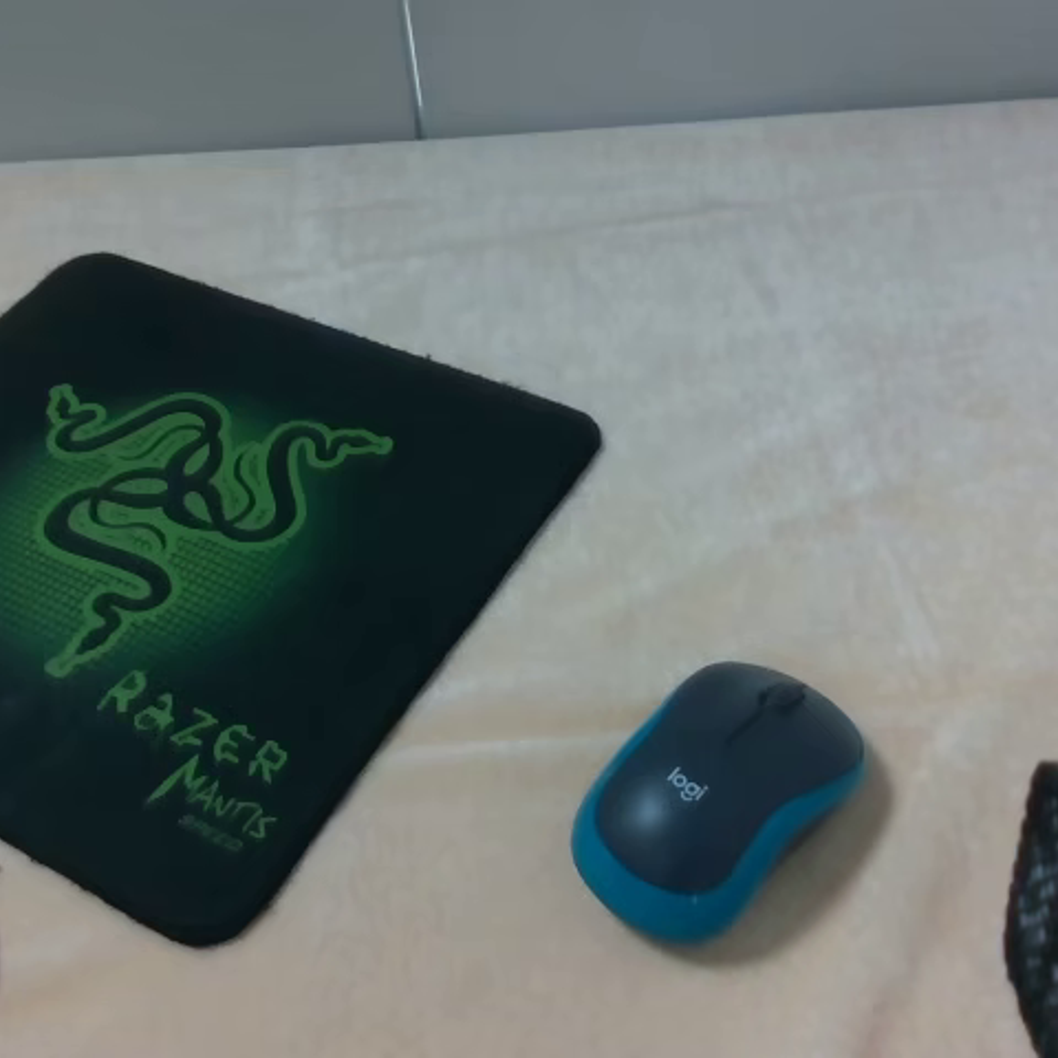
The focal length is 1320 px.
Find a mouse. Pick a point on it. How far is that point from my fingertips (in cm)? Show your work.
Where the fingertips would meet: pixel (498, 876), depth ~ 12.0 cm
Mouse: pixel (724, 801), depth ~ 36.7 cm
Ahead = object depth - fingertip depth = 36.7 - 12.0 = 24.7 cm
Right of the fingertips ~ 7.2 cm
Down from the fingertips ~ 4.2 cm
Straight-line distance = sqrt(ahead**2 + right**2 + down**2) = sqrt(24.7**2 + 7.2**2 + 4.2**2) = 26.1 cm
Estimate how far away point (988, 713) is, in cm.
41.9
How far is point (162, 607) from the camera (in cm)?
48.3
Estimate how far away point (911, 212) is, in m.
0.598
